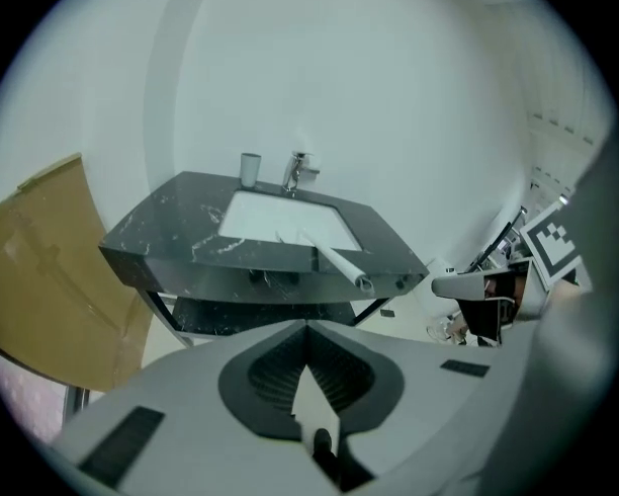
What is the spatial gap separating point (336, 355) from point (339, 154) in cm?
83.9

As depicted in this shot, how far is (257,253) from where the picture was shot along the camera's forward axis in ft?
1.130

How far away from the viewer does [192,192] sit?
0.460m

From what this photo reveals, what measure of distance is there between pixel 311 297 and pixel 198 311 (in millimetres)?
620

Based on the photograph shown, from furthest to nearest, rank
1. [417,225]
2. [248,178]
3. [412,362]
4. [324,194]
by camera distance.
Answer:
[417,225], [324,194], [248,178], [412,362]

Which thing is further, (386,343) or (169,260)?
(169,260)

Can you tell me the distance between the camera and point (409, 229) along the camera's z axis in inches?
47.19

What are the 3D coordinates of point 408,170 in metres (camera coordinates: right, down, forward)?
(0.646, -0.505, 0.835)

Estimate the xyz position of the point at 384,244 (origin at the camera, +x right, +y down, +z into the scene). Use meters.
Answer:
(0.303, -0.014, 0.580)

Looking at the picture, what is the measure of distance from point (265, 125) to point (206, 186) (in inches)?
14.47

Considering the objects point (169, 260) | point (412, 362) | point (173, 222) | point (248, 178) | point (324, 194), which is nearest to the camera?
point (412, 362)

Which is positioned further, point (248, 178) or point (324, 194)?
point (324, 194)

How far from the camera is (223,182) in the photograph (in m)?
0.585

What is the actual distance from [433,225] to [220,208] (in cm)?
172.2

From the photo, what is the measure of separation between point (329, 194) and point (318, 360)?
851 mm

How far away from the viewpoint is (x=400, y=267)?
1.587 feet

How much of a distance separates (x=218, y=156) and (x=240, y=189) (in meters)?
0.220

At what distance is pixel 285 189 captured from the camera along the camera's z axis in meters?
0.714

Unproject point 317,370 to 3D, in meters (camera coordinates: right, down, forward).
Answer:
(0.005, 0.087, 0.091)

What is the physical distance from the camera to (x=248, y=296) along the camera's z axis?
0.374 m

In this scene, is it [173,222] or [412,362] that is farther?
[173,222]

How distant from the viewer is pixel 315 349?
93mm

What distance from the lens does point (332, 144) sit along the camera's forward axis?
2.163ft
